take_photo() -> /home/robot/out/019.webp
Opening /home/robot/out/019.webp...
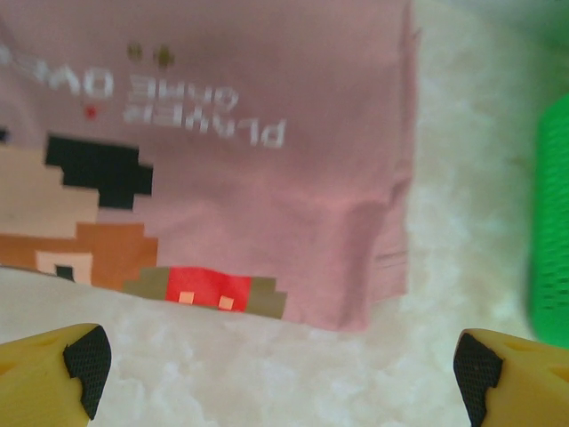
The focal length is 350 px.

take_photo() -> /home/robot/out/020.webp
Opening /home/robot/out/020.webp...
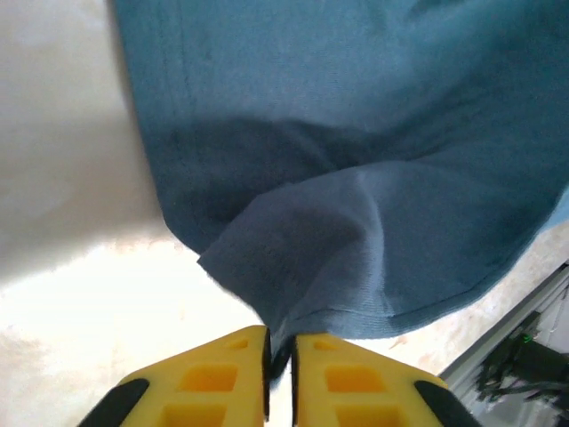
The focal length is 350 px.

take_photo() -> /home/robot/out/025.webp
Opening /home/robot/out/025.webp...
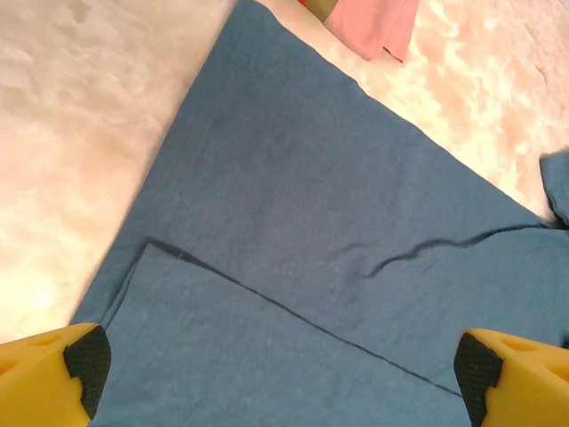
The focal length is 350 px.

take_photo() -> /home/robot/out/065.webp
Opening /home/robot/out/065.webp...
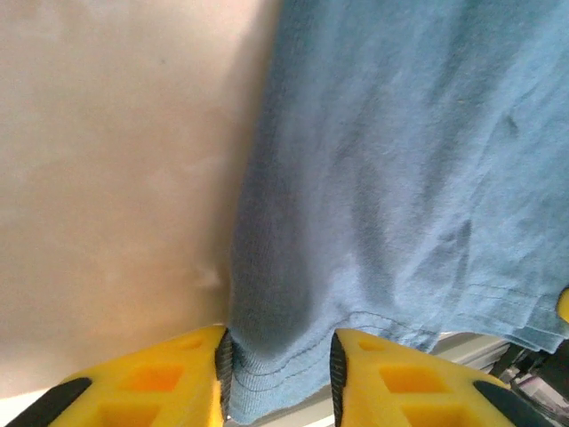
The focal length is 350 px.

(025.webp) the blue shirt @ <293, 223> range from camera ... 0.253m.
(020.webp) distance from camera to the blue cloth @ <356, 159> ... 0.163m.
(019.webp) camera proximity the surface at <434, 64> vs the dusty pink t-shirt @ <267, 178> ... The dusty pink t-shirt @ <267, 178>.
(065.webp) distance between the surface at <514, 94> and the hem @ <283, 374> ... 0.113m.
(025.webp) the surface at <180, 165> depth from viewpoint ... 0.223m.
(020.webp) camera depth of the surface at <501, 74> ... 0.203m.
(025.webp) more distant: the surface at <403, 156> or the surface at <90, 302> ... The surface at <403, 156>.
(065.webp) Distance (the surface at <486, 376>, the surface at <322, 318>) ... 0.057m.
